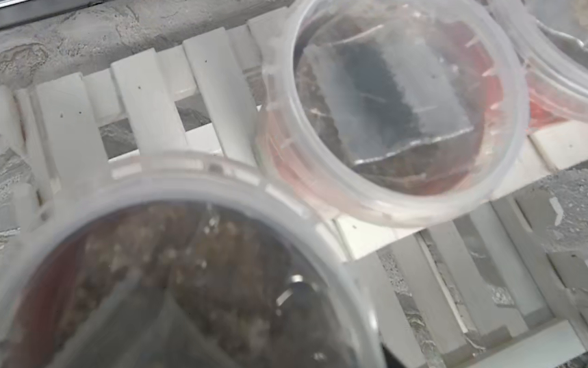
Depth of the point at (x=536, y=277) from the viewer?
A. 63.6 cm
B. 36.9 cm

B

Depth of the point at (x=344, y=207) from the viewer?
A. 12.9 cm
B. 28.4 cm

A

Depth of the point at (x=89, y=163) from the viewer?
A. 9.1 cm
B. 16.5 cm

B

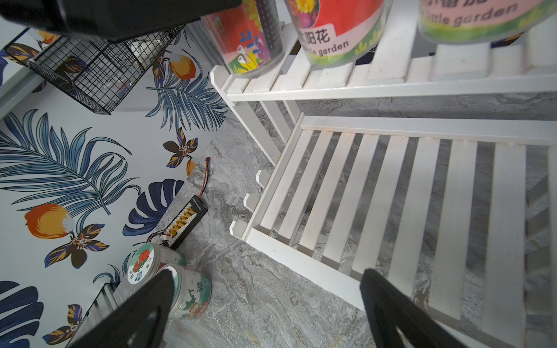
Depth of the point at (x=388, y=313) from the viewer?
A. 4.0 cm
B. 7.8 cm
C. 2.1 cm

B

Depth of the point at (x=428, y=80) from the viewer?
A. 22.0 cm
B. 47.7 cm
C. 10.1 cm

C

Depth of the point at (x=441, y=61) from the viewer?
A. 10.1 cm
B. 6.4 cm

A

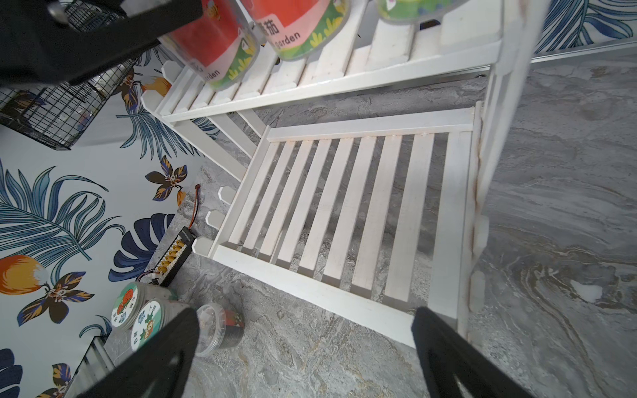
Depth of the point at (x=51, y=250) from the viewer?
A. 50.6 cm
B. 103.1 cm

A

Depth of the point at (x=433, y=324) from the viewer?
A. 14.1 cm
B. 4.9 cm
C. 8.3 cm

C

Depth of the point at (x=65, y=77) from the viewer?
A. 2.8 cm
B. 11.3 cm
C. 5.6 cm
D. 22.7 cm

B

